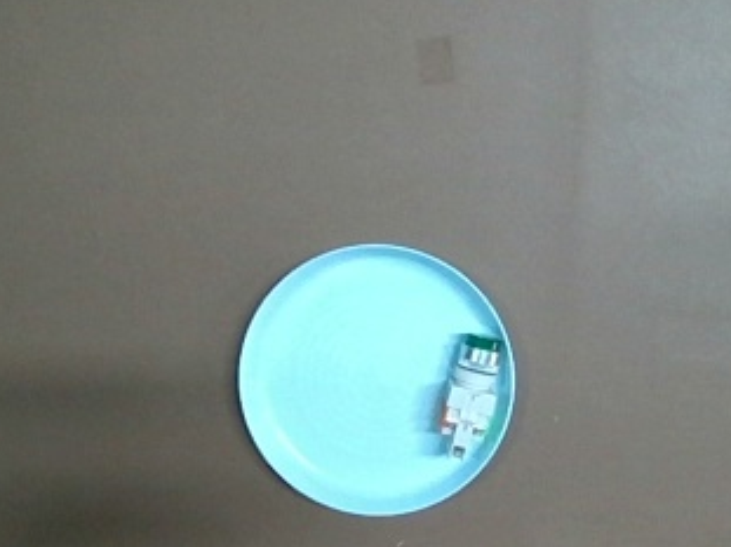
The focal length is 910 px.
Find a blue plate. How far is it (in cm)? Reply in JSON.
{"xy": [337, 395], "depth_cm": 62.7}
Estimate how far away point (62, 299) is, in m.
0.63
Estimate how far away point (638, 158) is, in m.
0.60
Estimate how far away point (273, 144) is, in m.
0.61
